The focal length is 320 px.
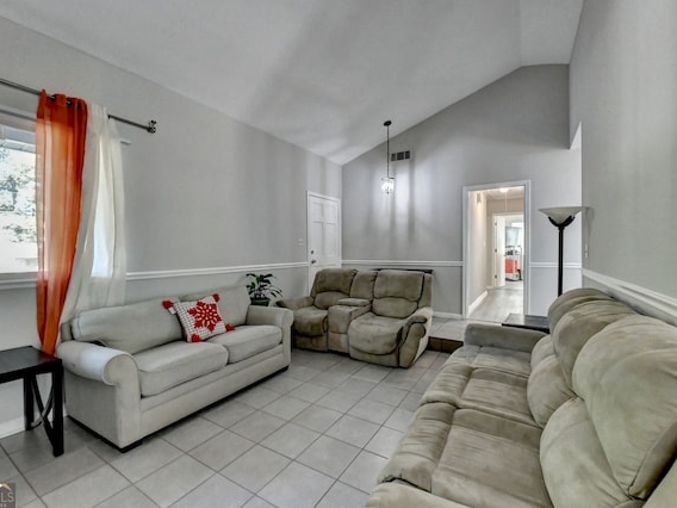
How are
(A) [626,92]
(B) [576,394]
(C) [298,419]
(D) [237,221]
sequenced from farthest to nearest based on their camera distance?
(D) [237,221], (C) [298,419], (A) [626,92], (B) [576,394]

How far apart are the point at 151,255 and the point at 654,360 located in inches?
132

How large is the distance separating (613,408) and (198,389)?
2.36m

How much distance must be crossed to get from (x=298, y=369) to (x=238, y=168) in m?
2.45

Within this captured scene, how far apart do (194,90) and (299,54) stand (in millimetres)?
1115

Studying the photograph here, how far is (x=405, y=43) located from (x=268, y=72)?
1.48 metres

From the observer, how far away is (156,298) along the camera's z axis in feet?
9.79

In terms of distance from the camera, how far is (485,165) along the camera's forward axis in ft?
16.2

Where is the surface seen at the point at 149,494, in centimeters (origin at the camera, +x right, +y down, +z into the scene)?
(-98, 124, 163)

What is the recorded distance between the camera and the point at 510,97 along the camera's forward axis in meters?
4.76

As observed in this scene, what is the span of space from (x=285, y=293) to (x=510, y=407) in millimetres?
3450

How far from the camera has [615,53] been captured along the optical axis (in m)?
2.04

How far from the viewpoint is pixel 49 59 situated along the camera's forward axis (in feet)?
7.50

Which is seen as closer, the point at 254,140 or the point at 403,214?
the point at 254,140

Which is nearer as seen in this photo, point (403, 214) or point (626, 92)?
point (626, 92)

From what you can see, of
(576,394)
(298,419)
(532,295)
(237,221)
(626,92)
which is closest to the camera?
(576,394)

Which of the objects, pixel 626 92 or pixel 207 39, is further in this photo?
pixel 207 39

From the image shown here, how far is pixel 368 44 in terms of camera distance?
333cm

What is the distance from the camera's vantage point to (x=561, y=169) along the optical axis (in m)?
4.49

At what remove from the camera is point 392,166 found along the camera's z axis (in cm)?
562

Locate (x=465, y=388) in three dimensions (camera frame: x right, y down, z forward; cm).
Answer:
(74, 78, 194)

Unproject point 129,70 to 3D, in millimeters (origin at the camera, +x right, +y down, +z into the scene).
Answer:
(-1856, -1619, 2768)

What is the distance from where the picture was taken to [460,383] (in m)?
1.98
